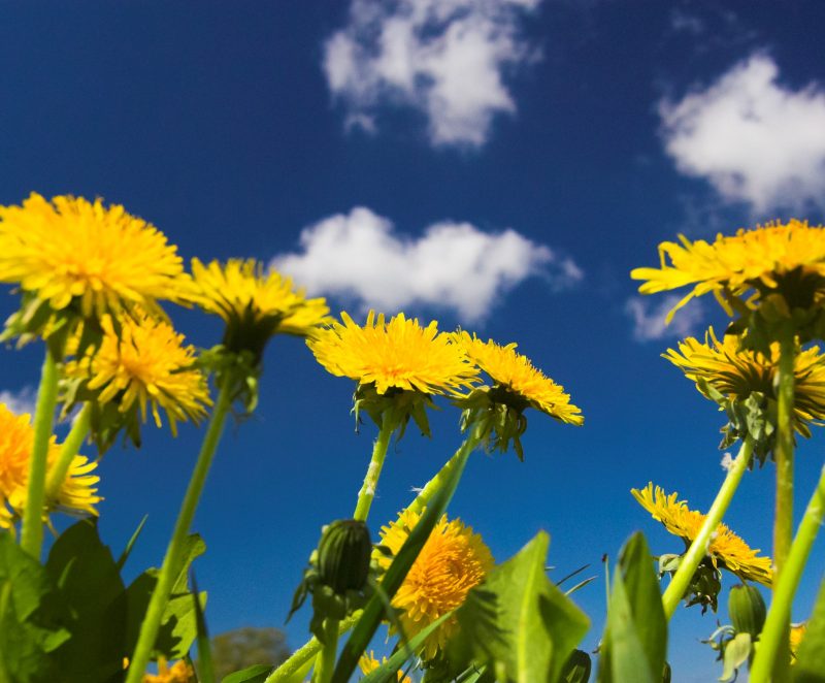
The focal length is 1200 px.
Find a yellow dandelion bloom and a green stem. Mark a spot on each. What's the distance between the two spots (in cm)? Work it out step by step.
Yellow dandelion bloom: at (394, 354), depth ~ 32.6 cm
Green stem: at (40, 458), depth ~ 23.3 cm
Offset in the image plane ~ 7.0 cm
Depth offset = 32.6 - 23.3 = 9.3 cm
Total distance = sqrt(offset in the image plane**2 + depth offset**2) = sqrt(7.0**2 + 9.3**2) = 11.6 cm
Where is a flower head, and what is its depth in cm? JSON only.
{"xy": [436, 575], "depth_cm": 32.5}
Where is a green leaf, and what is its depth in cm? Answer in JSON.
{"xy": [174, 610], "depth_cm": 28.0}
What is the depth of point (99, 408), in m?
0.244
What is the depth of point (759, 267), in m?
0.245
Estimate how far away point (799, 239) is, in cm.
24.8
